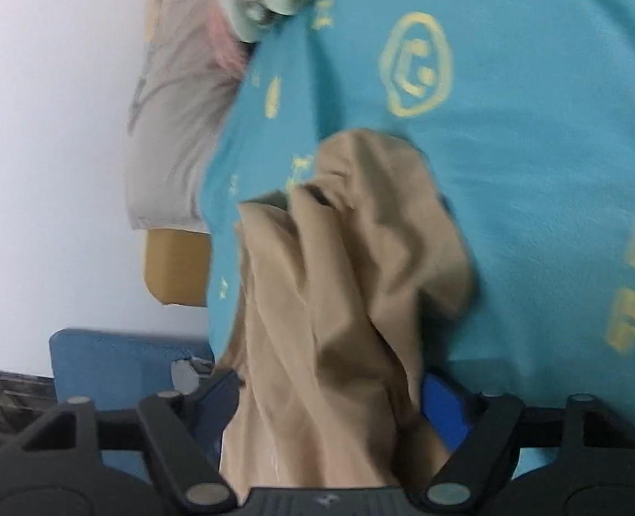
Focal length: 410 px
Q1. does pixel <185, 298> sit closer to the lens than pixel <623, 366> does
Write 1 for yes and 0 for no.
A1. 0

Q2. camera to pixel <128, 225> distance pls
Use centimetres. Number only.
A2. 107.9

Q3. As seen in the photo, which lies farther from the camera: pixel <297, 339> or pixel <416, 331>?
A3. pixel <297, 339>

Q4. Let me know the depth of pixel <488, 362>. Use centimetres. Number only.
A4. 13.4

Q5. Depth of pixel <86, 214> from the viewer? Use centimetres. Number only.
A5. 103.5

